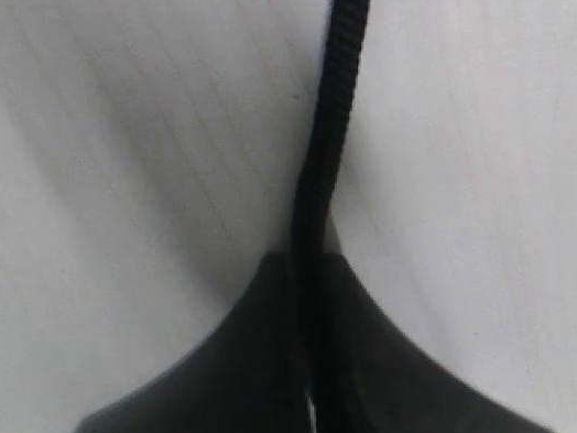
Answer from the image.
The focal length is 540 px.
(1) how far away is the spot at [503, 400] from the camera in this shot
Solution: Roughly 0.139 m.
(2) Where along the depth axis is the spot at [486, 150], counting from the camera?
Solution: Roughly 0.114 m.
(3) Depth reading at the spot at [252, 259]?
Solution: Roughly 0.121 m.
